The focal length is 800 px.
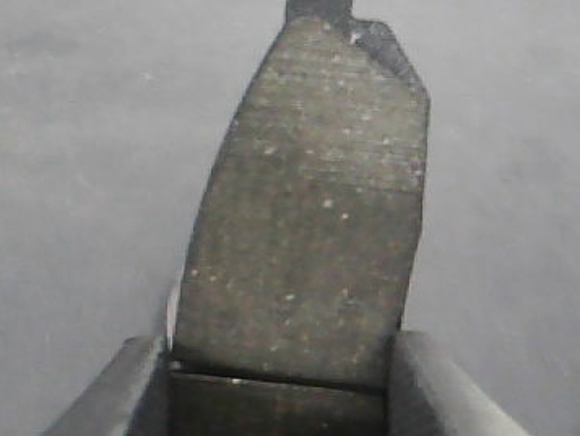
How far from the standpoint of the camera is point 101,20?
77.4 centimetres

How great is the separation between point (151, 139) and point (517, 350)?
30.9 cm

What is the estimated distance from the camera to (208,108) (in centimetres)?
63.4

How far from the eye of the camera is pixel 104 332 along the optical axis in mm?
445

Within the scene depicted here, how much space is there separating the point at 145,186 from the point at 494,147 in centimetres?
25.0

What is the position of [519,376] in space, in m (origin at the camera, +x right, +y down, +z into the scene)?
(0.117, 0.081, 0.417)

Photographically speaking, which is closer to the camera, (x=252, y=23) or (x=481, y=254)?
(x=481, y=254)

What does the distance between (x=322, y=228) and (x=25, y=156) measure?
0.505m

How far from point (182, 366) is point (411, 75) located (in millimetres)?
58

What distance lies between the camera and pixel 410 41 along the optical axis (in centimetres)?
71.5

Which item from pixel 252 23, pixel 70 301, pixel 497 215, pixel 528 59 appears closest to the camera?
pixel 70 301

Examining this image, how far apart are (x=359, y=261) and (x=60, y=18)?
72.2 centimetres

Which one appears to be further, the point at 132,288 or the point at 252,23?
the point at 252,23

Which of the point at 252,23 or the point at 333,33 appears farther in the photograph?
the point at 252,23

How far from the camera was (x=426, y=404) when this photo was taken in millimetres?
100

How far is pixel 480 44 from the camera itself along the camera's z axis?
2.327ft

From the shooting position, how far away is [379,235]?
4.85 inches

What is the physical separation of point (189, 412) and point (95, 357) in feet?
1.064

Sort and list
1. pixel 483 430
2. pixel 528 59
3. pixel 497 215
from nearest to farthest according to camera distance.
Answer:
pixel 483 430, pixel 497 215, pixel 528 59

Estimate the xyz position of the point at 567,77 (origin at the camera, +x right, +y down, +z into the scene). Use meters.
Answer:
(0.227, -0.115, 0.660)

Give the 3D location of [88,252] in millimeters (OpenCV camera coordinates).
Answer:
(-125, 22, 498)

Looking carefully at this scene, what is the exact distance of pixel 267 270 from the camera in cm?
12.3

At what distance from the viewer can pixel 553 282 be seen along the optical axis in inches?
18.50
